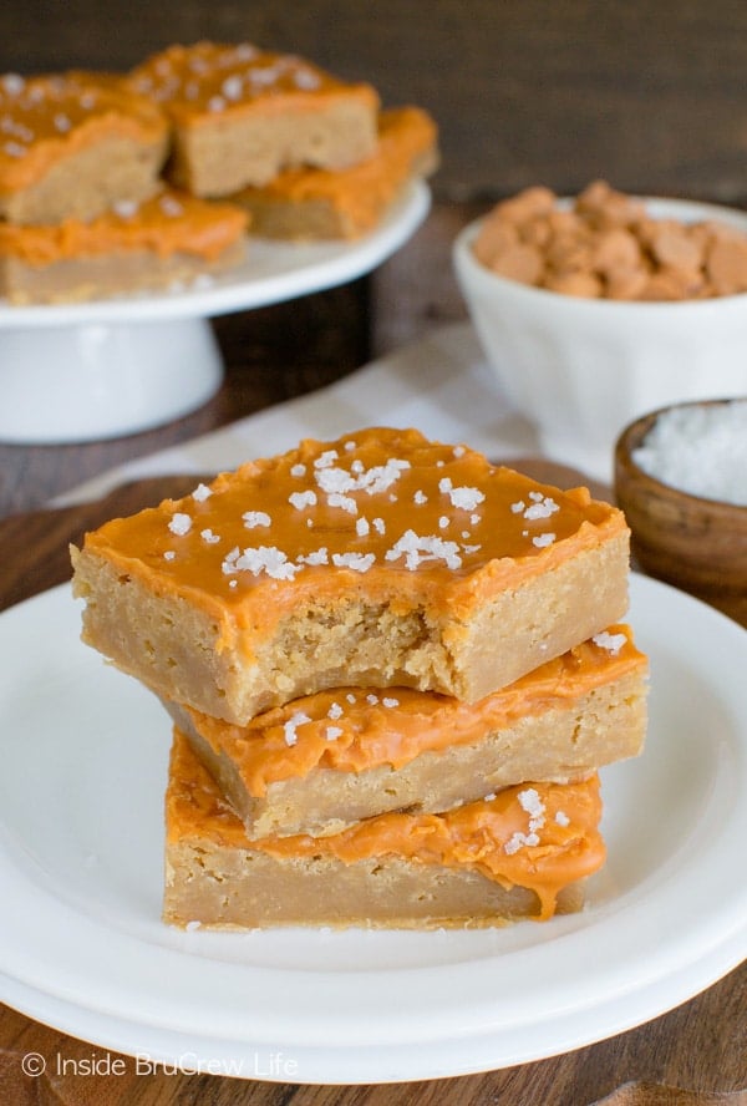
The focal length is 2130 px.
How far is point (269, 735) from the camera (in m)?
0.26
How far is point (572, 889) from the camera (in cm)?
26.9
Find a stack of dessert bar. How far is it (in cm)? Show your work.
Location: (376, 681)
Edges: (77, 587), (635, 751)
Size in pixels = √((635 - 77)² + (751 - 587)²) = 582 px
True size ≈ 7.4 cm
Distance from the camera = focal length · true size / size in pixels = 2130 · 7.4 / 582 = 27.1 cm
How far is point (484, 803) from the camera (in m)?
0.28
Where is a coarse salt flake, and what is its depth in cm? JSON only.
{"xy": [423, 551], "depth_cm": 26.8}
